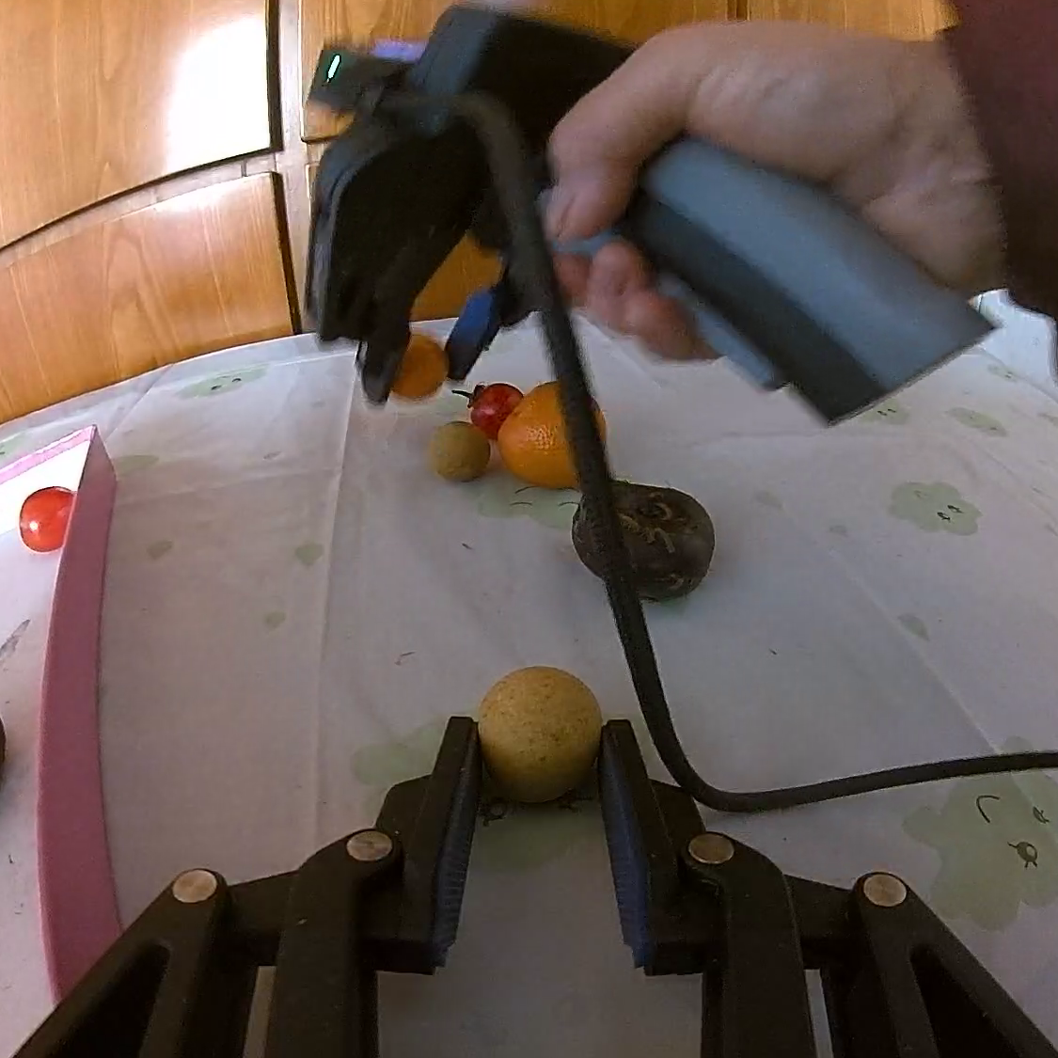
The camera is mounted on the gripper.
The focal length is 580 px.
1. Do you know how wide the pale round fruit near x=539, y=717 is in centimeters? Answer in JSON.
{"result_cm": 2.4}
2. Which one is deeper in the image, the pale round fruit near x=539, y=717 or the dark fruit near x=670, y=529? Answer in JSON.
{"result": "dark fruit"}
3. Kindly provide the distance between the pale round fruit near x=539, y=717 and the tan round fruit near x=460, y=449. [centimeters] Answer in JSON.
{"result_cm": 13.1}
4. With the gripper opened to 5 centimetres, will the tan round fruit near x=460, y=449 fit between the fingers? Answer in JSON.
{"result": true}
